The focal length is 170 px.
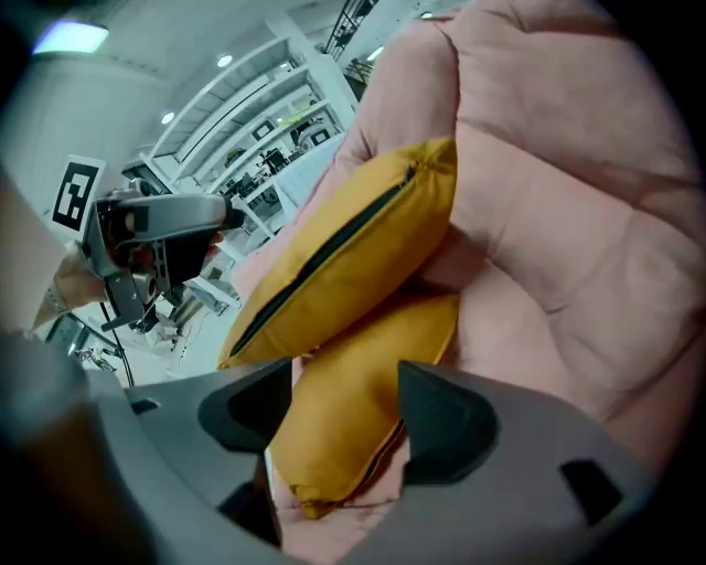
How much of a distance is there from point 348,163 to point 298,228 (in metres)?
0.145

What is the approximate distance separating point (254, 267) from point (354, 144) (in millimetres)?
291

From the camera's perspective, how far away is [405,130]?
180 millimetres

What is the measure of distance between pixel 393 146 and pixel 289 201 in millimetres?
1009

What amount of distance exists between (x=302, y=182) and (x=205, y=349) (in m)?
1.864

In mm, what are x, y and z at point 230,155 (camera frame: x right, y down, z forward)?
(-1324, -1448, 1407)

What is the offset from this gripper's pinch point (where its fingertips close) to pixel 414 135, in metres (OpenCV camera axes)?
(0.103, -0.257, 0.072)

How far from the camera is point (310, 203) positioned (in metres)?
0.297

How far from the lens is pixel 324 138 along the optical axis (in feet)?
4.817

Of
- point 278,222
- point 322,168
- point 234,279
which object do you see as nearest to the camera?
point 234,279

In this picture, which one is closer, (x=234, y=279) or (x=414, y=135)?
(x=414, y=135)

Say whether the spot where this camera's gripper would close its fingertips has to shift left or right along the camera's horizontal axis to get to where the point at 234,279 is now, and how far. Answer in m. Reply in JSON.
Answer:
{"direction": "left", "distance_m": 0.238}

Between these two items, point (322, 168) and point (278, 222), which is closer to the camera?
point (322, 168)

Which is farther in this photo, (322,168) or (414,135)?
(322,168)

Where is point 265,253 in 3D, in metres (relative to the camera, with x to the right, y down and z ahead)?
(-0.161, -0.056, 0.313)

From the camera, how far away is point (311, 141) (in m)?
1.432

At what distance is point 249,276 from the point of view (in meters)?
0.310

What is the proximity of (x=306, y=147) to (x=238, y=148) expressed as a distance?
0.800 meters

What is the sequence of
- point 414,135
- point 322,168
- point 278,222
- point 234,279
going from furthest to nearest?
point 278,222 > point 322,168 > point 234,279 > point 414,135

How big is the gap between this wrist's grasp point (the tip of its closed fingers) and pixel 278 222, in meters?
2.077

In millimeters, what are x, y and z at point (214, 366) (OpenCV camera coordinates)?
(-1153, 757, 1148)

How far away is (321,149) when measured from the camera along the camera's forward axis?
2.814ft

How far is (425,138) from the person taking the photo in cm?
17.5

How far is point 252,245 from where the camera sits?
189.6 centimetres

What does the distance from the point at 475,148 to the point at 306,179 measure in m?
1.056

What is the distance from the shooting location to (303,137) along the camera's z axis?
1400 millimetres
